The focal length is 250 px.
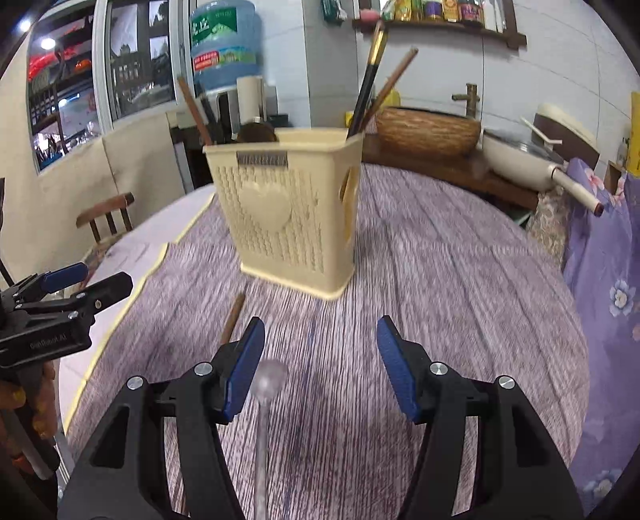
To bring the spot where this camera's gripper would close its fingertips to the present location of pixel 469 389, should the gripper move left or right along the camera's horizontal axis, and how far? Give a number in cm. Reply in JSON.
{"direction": "right", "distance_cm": 4.9}

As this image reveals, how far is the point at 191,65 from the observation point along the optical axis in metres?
0.732

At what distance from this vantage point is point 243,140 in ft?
0.755

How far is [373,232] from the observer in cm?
33.7

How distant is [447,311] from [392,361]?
17.0 cm

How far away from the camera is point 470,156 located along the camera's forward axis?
70.6 cm

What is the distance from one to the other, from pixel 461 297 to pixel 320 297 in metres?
0.158

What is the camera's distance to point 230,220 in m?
0.249

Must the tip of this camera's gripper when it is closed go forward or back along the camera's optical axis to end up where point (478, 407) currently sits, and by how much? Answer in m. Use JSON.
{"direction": "back", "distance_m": 0.072}

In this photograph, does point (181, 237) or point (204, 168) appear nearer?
point (181, 237)

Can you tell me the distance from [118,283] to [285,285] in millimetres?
175

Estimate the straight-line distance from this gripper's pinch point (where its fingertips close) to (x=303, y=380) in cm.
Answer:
8.5

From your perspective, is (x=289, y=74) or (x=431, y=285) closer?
(x=431, y=285)

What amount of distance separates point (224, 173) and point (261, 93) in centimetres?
64.0

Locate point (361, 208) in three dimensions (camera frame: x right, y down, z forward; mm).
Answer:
(68, -84, 402)

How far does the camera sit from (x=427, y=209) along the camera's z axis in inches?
15.67

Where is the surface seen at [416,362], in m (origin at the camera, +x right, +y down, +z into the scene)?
(0.034, 0.037, 0.078)

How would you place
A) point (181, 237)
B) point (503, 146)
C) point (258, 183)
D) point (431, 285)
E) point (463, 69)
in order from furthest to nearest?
point (463, 69) → point (503, 146) → point (181, 237) → point (431, 285) → point (258, 183)

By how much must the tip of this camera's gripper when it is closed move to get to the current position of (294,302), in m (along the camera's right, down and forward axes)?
(-0.028, 0.009, 0.123)

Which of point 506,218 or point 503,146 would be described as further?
point 503,146

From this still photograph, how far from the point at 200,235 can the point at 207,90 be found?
0.731 metres

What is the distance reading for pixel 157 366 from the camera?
7.37 inches

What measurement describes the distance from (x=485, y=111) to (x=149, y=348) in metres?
1.243

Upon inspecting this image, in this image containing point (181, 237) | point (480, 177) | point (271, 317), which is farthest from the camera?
point (480, 177)

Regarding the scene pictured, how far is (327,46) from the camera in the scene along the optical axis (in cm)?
70.8

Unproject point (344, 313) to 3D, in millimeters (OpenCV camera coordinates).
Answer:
(23, 54, 236)

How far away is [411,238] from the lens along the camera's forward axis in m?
0.327
